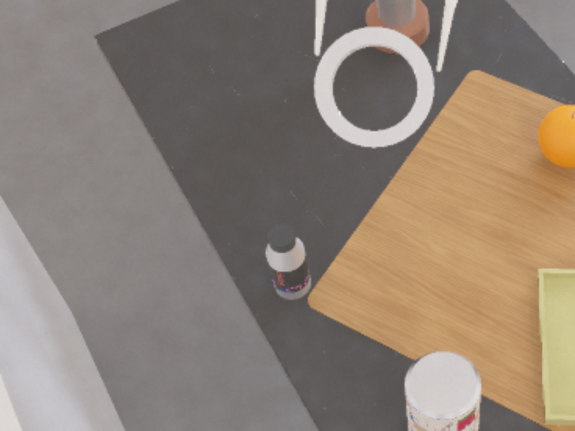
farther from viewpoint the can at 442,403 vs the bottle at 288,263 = the bottle
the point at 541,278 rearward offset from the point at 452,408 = 173 mm
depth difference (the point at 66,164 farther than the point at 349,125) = 1254 mm
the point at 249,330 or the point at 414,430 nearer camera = the point at 414,430
